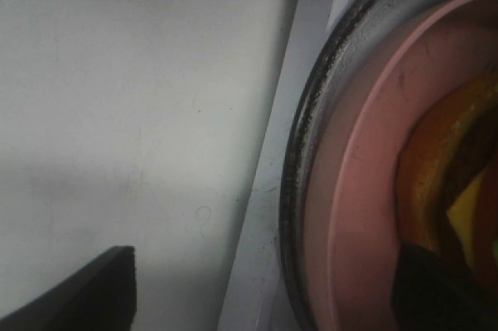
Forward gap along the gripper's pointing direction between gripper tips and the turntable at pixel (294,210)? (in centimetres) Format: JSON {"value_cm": 4.8}
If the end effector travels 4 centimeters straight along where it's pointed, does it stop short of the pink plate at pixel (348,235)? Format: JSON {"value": true}
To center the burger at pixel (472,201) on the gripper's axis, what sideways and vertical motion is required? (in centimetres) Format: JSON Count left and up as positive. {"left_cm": -8.0, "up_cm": 0.3}
